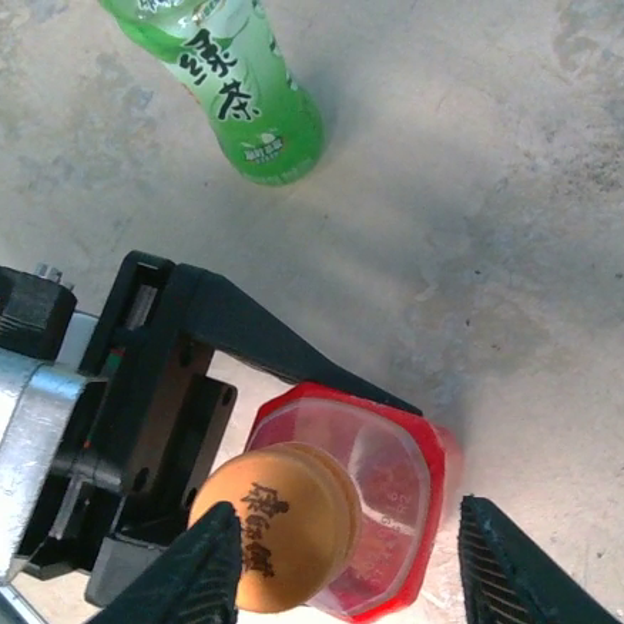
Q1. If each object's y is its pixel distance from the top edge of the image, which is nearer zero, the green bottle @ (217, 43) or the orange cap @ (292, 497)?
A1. the green bottle

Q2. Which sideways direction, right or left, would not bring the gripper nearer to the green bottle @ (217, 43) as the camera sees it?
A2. right

